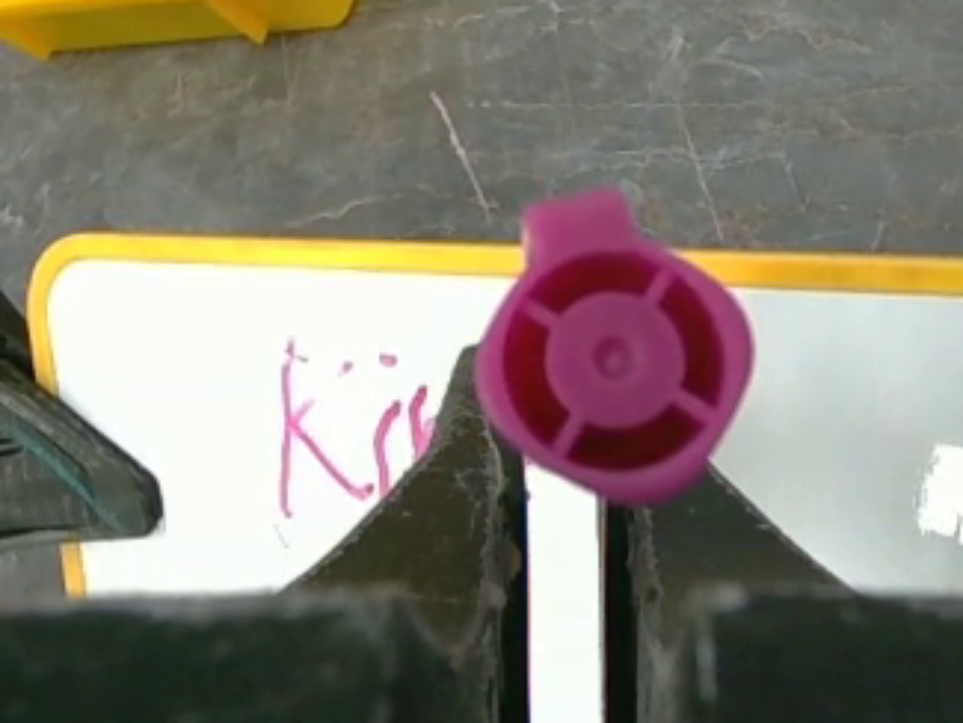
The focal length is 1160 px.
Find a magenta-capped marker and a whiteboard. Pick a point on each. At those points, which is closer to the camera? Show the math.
Magenta-capped marker: pixel (614, 351), depth: about 7.9 cm
Whiteboard: pixel (958, 431), depth: about 18.0 cm
Compare the depths: 7.9 < 18.0
Answer: magenta-capped marker
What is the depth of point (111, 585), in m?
0.268
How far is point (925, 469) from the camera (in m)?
0.183
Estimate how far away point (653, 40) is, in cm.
40.9
